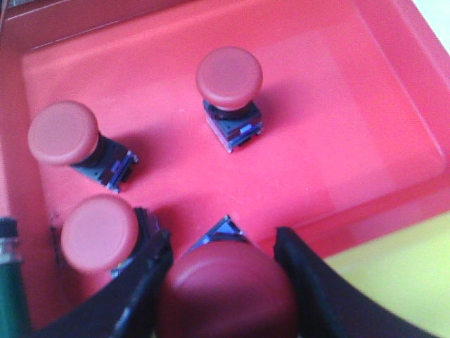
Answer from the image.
Measured across, the round red mushroom-capped button at x=63, y=134 comes to 38 mm.
Comparing how far the red plastic tray and the round red mushroom-capped button at x=63, y=134 are from the camera, the nearer is the round red mushroom-capped button.
